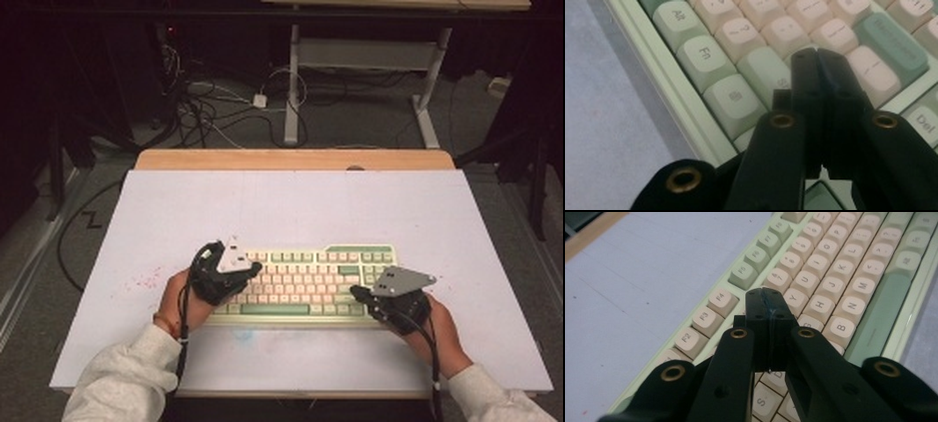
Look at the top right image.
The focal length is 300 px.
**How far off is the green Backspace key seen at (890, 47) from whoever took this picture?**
The distance from the camera to the green Backspace key seen at (890, 47) is 13.6 centimeters.

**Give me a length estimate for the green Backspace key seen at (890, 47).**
A ruler laid along the green Backspace key seen at (890, 47) would read about 3.7 centimeters.

